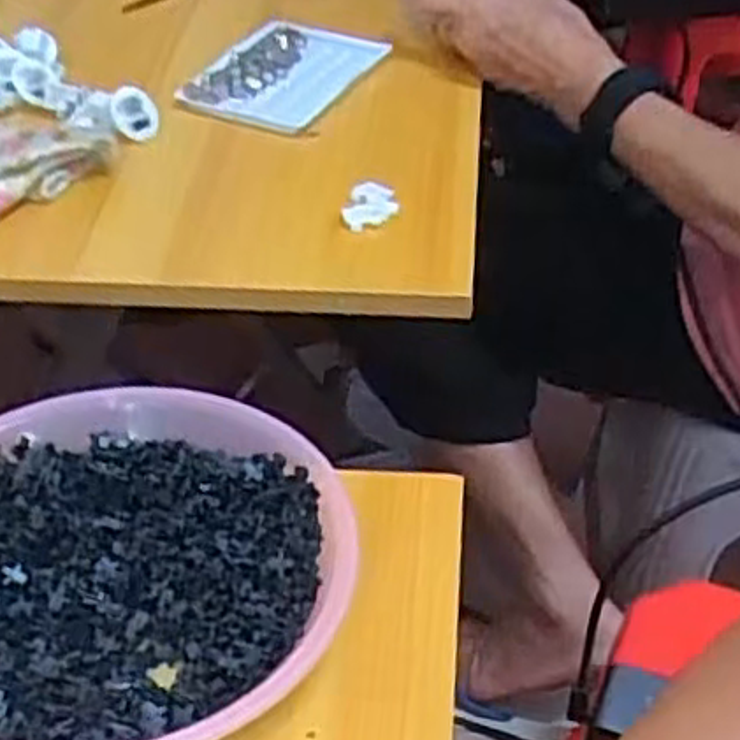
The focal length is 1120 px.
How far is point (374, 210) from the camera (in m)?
0.656
